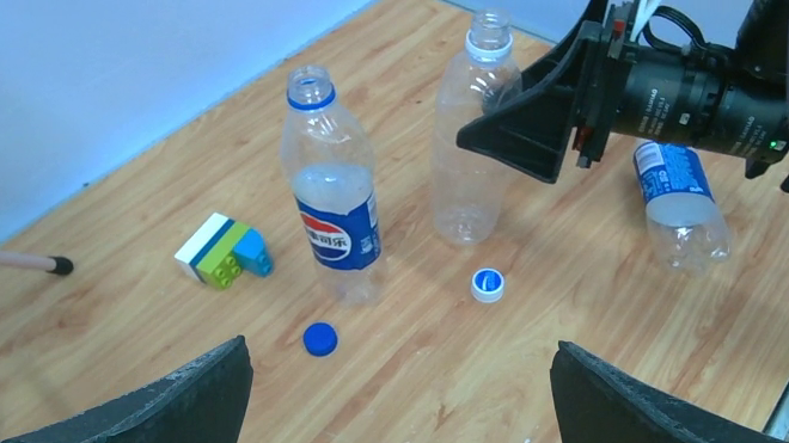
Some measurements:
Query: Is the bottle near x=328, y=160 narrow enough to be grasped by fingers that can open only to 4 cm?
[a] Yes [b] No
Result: b
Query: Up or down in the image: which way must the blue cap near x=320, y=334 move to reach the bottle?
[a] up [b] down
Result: a
